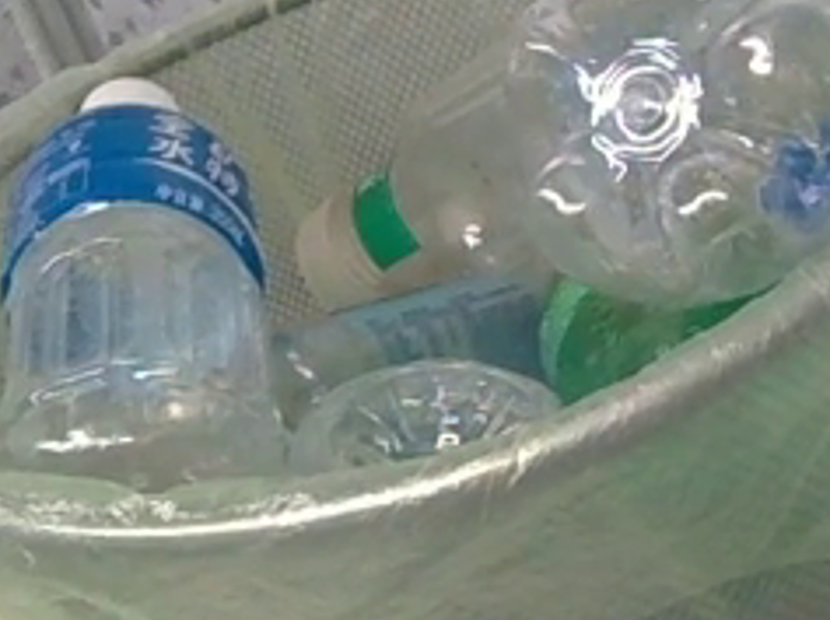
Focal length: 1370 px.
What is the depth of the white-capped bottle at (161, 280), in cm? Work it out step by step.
Real span ≈ 5.9 cm
Endpoints: (2, 298), (263, 269)
Span in pixels = √((263 - 2)² + (298 - 269)²) = 263 px
Distance from the camera = focal length · real span / span in pixels = 1370 · 5.9 / 263 = 30.7 cm
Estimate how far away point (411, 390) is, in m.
0.30
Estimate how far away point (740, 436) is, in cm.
22.4
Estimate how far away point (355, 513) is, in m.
0.21
